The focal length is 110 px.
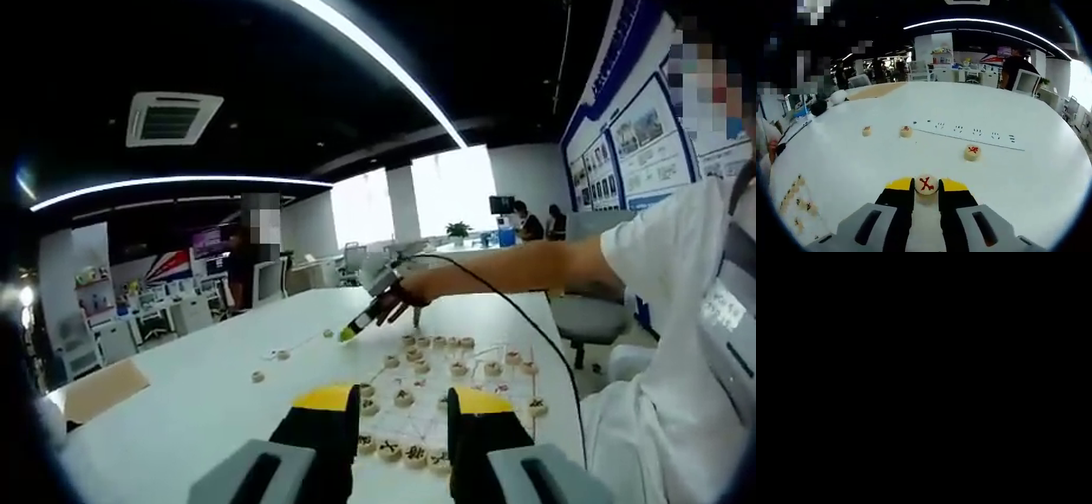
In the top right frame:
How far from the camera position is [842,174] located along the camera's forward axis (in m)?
0.14

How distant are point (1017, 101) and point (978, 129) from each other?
0.39 meters

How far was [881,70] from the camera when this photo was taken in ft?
13.93

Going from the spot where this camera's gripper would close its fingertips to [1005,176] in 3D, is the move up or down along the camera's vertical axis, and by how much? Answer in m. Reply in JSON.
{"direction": "down", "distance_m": 0.020}

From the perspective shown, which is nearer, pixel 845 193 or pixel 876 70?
pixel 845 193

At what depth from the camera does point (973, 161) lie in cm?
16.2

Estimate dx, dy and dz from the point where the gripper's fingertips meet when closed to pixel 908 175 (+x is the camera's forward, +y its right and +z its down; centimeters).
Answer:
(2.3, -3.7, 1.5)

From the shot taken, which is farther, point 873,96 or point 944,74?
point 944,74

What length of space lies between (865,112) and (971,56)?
5.10m

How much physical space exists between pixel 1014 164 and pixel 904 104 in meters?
0.38

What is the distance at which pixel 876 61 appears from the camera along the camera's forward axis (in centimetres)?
400.1

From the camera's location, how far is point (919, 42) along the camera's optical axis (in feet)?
12.10

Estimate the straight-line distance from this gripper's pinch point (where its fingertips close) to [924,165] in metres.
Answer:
0.04

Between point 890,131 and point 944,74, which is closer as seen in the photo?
point 890,131

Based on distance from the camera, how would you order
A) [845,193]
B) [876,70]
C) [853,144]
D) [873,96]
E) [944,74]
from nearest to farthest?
[845,193]
[853,144]
[873,96]
[944,74]
[876,70]

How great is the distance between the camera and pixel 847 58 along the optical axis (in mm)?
3451

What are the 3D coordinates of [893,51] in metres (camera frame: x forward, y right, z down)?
(3.914, -1.454, -3.336)

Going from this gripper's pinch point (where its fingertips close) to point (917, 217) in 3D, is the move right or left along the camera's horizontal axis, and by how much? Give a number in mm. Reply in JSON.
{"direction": "left", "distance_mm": 21}

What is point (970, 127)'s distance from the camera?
0.796 ft

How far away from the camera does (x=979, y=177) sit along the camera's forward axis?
13.5 centimetres

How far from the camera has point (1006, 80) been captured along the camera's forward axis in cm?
101.3

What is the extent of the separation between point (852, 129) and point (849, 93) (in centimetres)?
84.6

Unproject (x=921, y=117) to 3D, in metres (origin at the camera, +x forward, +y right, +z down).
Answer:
(0.301, -0.011, -0.027)

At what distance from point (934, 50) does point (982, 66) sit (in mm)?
2357

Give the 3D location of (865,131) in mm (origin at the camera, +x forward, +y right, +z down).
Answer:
(243, -147, 9)

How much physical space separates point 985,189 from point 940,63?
149.04 inches

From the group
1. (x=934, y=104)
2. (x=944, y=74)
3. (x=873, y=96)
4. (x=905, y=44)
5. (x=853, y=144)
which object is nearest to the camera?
(x=853, y=144)
